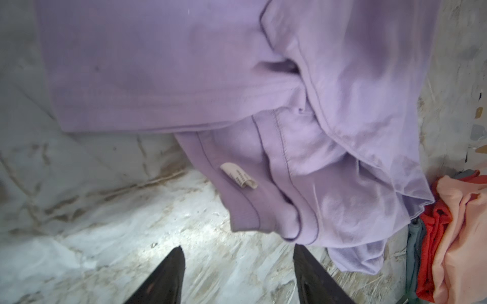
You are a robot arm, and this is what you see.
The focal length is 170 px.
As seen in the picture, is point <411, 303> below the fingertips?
Yes.

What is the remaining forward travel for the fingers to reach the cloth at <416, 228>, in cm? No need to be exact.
Around 16cm forward.

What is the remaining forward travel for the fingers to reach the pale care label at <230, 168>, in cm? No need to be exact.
Around 4cm forward.

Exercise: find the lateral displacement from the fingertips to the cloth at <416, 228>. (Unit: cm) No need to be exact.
Estimate: 33cm right.

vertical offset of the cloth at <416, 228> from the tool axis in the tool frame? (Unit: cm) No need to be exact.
You'd move 16cm down.

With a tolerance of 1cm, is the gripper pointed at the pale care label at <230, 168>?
No

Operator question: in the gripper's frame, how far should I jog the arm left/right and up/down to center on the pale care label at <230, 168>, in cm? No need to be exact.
The gripper should go 1cm left and 3cm up.

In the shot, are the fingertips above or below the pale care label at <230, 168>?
The fingertips appear below the pale care label at <230, 168> in the shot.

